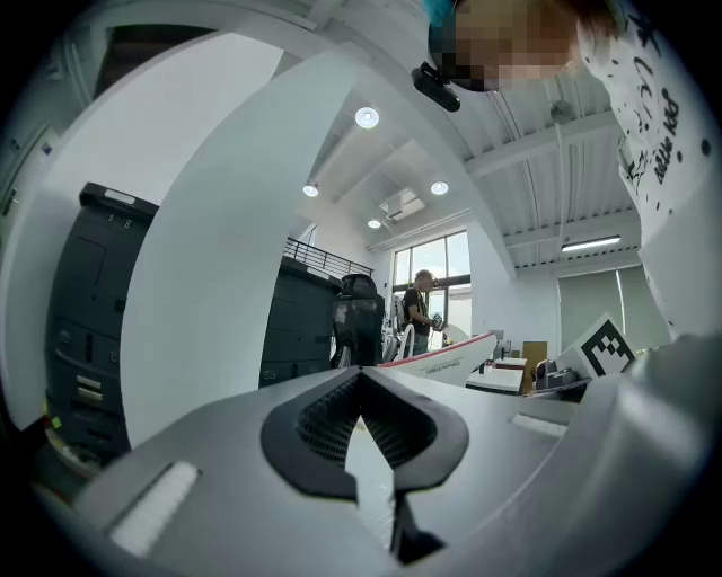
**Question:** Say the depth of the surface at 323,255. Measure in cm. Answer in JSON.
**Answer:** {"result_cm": 654}

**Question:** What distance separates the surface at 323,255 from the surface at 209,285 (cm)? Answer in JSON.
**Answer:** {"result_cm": 658}

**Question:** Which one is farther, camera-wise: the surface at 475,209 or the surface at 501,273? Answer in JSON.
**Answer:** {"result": "surface at 501,273"}

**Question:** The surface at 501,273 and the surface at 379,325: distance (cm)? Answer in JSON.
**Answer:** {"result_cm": 474}

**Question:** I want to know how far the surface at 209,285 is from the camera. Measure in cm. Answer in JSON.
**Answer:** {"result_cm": 18}

